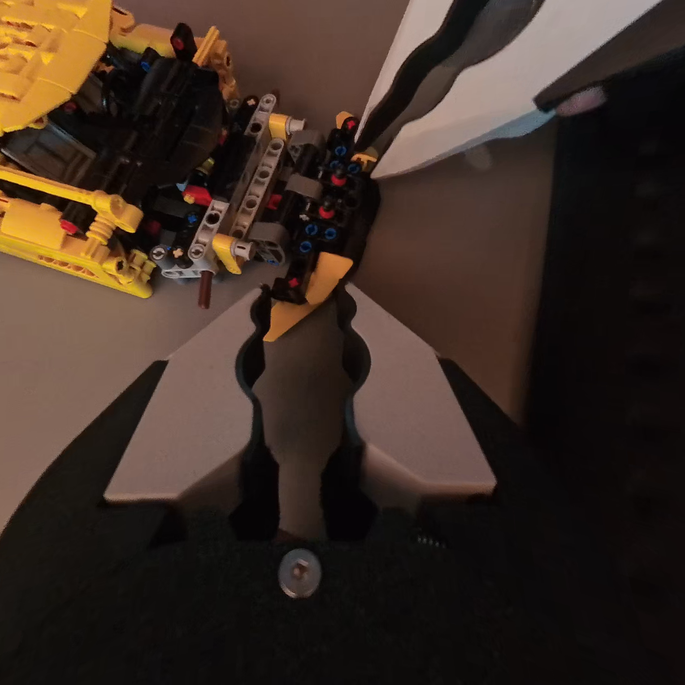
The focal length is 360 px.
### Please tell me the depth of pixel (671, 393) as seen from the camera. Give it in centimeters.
12.8 centimeters

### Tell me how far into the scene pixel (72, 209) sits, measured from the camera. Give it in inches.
4.8 inches

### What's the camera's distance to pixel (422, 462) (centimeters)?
7.2 centimeters

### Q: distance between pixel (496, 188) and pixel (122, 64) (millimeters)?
178 millimeters

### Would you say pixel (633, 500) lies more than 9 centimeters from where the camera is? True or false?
True

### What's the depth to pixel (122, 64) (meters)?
0.143 meters

